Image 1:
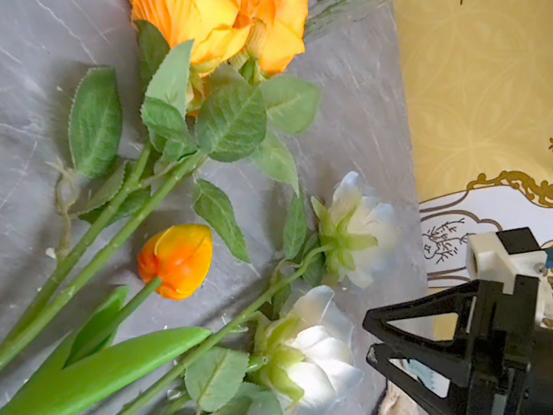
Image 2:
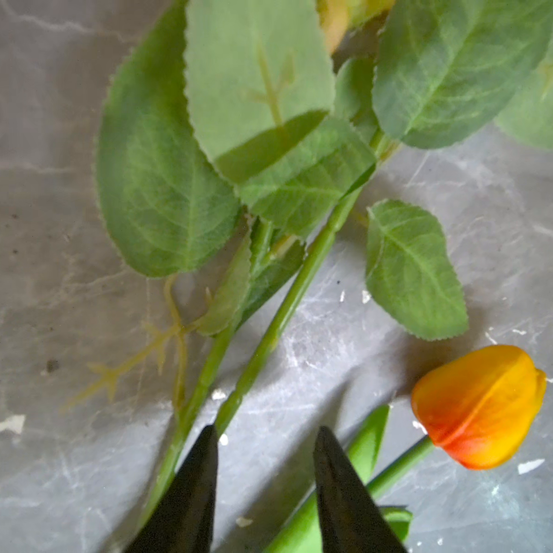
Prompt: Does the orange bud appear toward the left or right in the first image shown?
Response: left

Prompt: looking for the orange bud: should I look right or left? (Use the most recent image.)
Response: right

